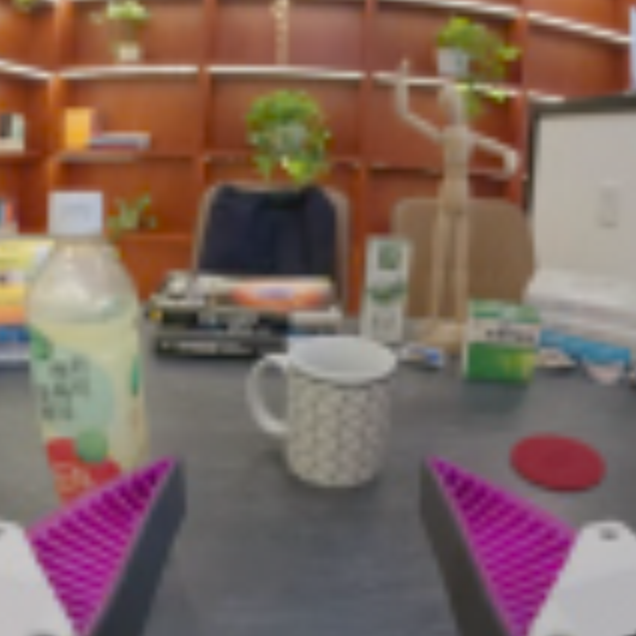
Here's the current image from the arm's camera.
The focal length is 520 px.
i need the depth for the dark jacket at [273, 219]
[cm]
125 centimeters
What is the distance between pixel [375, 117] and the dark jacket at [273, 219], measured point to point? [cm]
153 centimeters
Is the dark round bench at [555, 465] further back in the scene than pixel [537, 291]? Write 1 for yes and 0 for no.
0
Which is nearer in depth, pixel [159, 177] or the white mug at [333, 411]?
the white mug at [333, 411]
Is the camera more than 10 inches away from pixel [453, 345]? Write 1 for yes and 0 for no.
1
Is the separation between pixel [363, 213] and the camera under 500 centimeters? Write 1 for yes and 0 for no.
1
